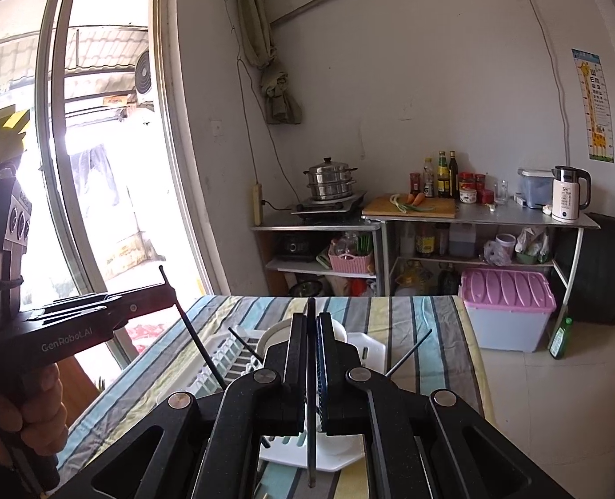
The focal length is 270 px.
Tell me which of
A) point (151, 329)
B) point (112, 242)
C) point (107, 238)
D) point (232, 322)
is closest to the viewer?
point (232, 322)

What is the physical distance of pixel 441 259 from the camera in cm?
141.6

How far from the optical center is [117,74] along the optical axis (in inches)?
75.67

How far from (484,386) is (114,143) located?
10.953ft

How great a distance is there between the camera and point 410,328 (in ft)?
1.729

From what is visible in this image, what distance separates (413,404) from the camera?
0.220 feet

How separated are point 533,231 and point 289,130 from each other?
1607 mm

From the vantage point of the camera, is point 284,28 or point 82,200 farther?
point 82,200

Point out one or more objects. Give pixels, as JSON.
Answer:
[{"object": "sliding glass door", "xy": [66, 132]}]

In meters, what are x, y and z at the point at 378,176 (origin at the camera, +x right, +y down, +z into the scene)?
(0.432, -0.447, 1.585)

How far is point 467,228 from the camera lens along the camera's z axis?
51.33 inches

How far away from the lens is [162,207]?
8.795 feet

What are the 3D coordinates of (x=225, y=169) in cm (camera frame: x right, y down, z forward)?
(-43.2, -41.9, 135.1)

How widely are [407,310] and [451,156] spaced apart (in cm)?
112.0

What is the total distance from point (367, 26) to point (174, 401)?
6.132ft

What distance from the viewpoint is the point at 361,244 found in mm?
1356

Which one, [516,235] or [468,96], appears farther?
[516,235]

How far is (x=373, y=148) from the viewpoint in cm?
154.3
